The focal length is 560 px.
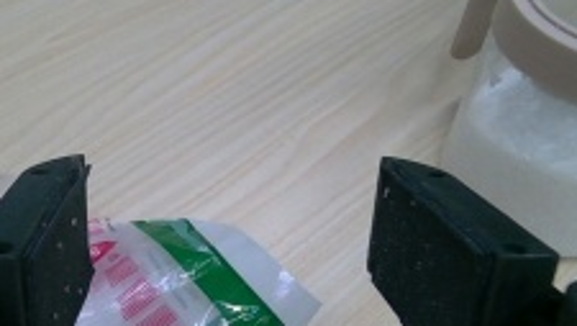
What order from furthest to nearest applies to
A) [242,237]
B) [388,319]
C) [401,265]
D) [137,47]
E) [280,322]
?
[137,47] > [388,319] > [242,237] > [280,322] > [401,265]

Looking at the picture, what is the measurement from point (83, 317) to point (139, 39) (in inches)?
8.22

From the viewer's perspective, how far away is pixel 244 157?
0.883 feet

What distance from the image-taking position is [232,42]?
0.332 meters

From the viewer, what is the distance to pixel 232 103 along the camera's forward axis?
296 millimetres

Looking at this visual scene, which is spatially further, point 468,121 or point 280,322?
point 468,121

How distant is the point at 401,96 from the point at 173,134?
0.120 m

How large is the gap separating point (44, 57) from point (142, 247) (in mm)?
189

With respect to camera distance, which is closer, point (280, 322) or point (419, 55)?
point (280, 322)

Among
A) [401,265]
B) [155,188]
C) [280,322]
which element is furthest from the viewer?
[155,188]

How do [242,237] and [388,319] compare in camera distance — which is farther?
[388,319]

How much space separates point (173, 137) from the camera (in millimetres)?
277

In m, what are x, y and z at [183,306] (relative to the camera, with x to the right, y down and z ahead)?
(-0.031, 0.043, 0.161)

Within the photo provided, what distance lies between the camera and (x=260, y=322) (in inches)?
6.08

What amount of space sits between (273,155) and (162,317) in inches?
4.93

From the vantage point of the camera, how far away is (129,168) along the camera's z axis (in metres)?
0.261

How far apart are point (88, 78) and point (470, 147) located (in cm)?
20.2

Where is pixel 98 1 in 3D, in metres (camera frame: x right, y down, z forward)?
(-0.126, -0.108, 0.361)

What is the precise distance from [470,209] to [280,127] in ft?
0.650

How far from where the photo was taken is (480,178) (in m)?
0.231

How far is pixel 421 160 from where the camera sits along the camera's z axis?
0.899 ft

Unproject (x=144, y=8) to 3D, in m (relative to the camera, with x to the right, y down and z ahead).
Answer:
(-0.093, -0.100, 0.356)

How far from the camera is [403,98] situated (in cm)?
30.4
